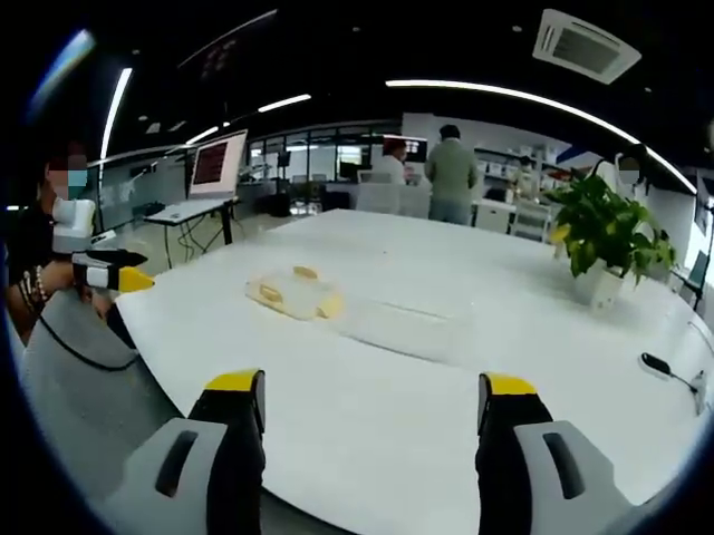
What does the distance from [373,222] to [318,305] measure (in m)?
0.714

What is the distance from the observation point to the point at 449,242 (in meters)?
0.815

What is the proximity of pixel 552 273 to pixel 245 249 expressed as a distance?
0.982m

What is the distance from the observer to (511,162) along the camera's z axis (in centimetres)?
428.3

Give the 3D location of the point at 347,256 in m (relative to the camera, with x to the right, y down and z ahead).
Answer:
(-0.048, -0.038, 0.628)

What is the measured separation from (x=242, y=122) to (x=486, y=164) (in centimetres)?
630.7

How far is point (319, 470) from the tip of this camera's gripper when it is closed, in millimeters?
133

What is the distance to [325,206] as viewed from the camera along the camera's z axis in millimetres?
5080

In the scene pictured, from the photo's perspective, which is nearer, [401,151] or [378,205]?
[378,205]

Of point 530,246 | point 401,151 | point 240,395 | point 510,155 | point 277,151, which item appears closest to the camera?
point 240,395

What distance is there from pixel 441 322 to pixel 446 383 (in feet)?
0.434

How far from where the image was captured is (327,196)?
501.5 centimetres

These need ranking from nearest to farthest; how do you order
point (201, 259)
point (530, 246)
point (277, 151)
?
1. point (201, 259)
2. point (530, 246)
3. point (277, 151)

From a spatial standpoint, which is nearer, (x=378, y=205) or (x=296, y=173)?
(x=378, y=205)

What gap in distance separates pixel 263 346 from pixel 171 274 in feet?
1.414

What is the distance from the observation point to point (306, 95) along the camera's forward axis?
3874 mm

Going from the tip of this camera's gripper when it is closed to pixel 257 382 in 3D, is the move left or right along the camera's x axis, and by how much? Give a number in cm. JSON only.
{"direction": "left", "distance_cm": 5.9}

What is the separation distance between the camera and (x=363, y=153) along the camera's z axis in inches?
203.55

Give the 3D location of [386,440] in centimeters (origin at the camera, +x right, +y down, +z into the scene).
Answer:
(2.0, 16.3, 18.4)

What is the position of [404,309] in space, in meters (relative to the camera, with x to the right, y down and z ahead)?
(0.068, 0.066, 0.405)

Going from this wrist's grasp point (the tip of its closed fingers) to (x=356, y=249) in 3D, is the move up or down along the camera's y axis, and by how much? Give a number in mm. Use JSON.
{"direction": "up", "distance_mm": 120}

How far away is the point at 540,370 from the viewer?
9.82 inches

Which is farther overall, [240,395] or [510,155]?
[510,155]

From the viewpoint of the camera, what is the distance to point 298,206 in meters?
4.996

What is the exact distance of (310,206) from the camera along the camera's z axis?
499.5 centimetres

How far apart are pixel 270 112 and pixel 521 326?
6.696 m

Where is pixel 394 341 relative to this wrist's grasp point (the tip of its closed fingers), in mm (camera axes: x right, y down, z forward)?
(30, 45, 198)
